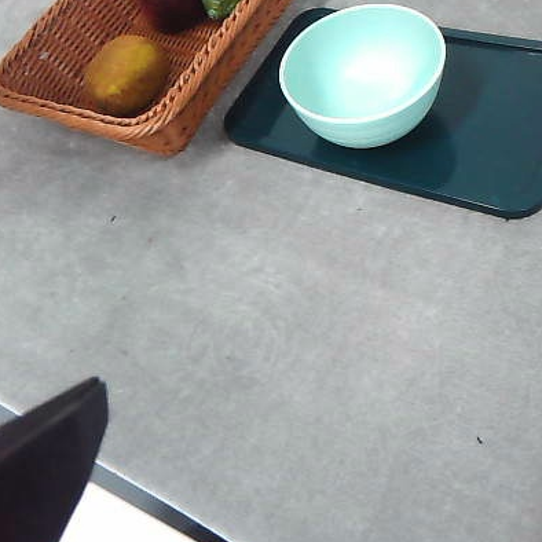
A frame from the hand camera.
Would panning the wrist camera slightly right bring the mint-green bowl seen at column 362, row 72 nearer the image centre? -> yes
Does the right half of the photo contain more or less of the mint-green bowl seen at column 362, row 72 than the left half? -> more
